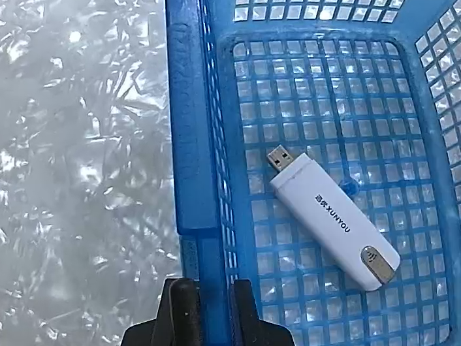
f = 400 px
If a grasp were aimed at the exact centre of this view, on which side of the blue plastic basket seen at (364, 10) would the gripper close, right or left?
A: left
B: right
A: left
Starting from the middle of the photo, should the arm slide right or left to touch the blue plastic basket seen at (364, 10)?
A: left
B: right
B: right
